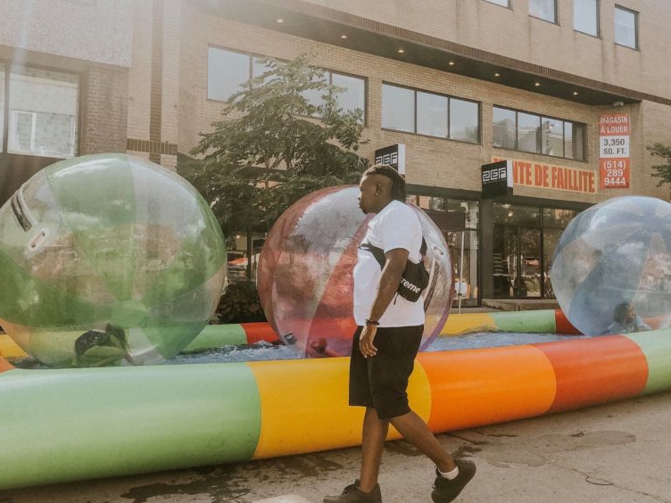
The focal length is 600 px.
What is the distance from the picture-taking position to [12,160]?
37.9 feet

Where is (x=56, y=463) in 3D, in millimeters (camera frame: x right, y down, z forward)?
(-1514, 1150, 3272)

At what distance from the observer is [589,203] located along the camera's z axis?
66.3 feet

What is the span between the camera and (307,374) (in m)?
4.11

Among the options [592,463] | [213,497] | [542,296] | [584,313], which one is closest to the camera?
[213,497]

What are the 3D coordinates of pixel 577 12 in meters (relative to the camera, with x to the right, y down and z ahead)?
(7.98, -7.89, 19.57)

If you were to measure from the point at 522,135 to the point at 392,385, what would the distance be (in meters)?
17.6

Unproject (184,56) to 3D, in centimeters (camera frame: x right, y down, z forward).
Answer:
(-337, -434, 1328)

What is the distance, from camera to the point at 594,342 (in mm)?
5700

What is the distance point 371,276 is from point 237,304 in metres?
6.71

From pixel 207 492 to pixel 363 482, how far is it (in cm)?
97

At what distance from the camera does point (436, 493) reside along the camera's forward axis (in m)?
3.25

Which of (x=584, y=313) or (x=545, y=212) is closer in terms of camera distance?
(x=584, y=313)

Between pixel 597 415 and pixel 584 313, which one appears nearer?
pixel 597 415

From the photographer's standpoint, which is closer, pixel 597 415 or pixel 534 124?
pixel 597 415

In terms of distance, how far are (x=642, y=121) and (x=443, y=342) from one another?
16.8 metres

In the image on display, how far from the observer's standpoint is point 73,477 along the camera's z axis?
11.1 feet

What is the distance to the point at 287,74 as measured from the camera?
10.1 m

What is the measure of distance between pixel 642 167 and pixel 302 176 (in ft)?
50.2

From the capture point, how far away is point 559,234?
19525 millimetres

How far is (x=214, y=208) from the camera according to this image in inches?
400

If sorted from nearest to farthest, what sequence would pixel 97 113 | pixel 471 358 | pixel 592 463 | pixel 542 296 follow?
pixel 592 463 → pixel 471 358 → pixel 97 113 → pixel 542 296

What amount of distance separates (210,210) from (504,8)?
1547 cm
